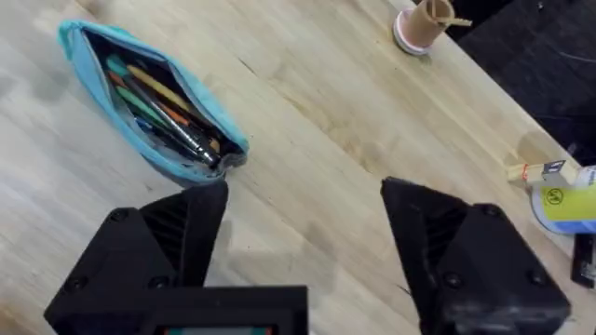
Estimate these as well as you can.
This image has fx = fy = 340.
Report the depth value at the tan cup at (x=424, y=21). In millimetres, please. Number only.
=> 521
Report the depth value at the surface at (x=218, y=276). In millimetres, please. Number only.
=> 418
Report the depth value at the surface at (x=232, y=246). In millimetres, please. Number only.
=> 431
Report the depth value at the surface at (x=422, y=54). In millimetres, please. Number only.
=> 591
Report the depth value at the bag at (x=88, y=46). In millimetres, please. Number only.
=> 335
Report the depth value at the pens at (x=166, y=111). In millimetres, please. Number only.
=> 398
